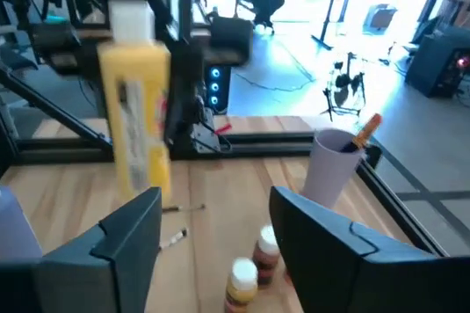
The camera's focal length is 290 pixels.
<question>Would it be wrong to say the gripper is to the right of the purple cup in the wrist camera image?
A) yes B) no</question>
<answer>A</answer>
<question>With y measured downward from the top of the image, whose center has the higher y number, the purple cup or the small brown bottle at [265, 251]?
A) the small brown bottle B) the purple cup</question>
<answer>A</answer>
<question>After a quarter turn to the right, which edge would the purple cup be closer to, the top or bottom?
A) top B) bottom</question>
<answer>B</answer>
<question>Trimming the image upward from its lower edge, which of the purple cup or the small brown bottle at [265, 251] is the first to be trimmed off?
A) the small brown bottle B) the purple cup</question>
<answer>A</answer>
